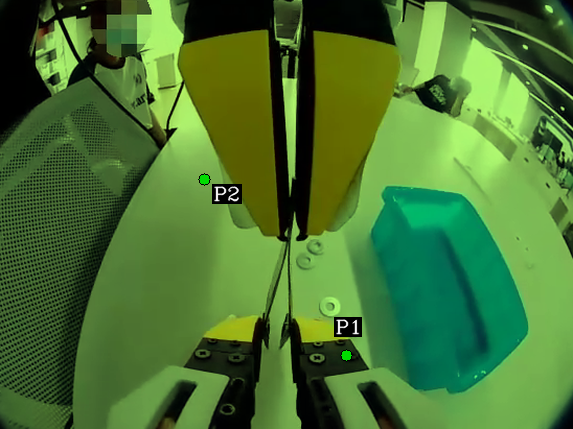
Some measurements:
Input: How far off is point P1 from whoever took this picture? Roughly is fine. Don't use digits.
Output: Sixty-seven millimetres
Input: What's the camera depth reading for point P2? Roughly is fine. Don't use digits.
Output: Two hundred forty millimetres
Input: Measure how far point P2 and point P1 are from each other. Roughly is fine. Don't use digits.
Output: Two hundred twenty-eight millimetres
